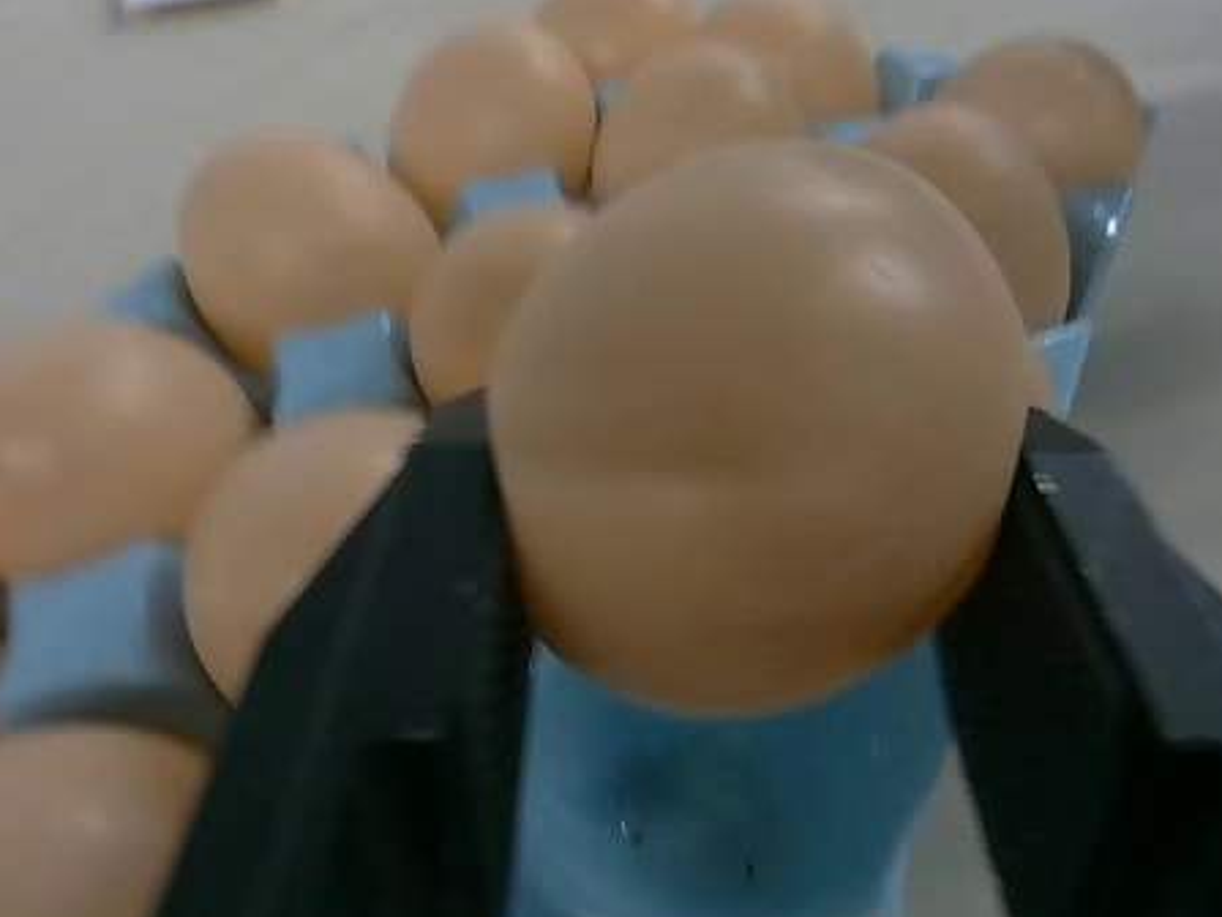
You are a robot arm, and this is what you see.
[request] The smooth tan-orange egg at (756,397) — how wide is it in reality?
[A] 15.3 cm
[B] 3.8 cm
[C] 7.6 cm
[reply] B
